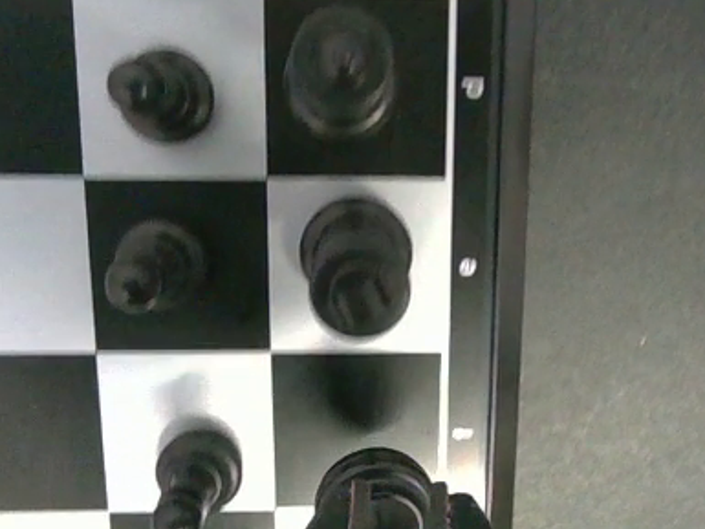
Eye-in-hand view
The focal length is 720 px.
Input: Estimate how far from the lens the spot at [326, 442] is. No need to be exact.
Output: 14 cm
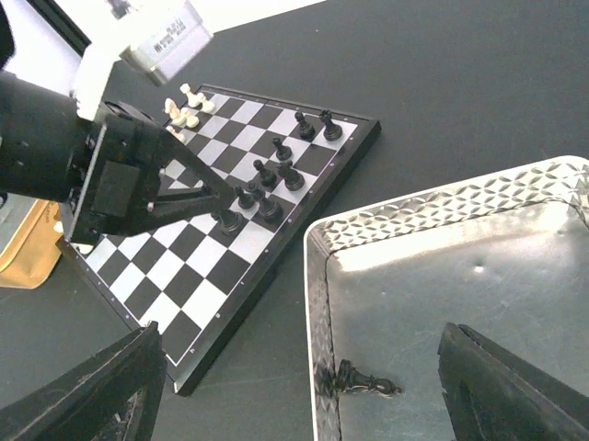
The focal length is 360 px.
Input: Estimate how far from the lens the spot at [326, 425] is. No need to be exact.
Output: 19 cm
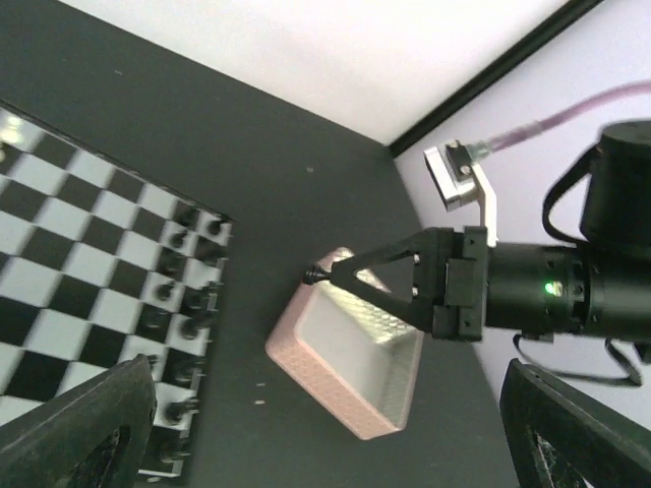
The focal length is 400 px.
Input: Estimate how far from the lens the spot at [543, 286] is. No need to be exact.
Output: 23 cm
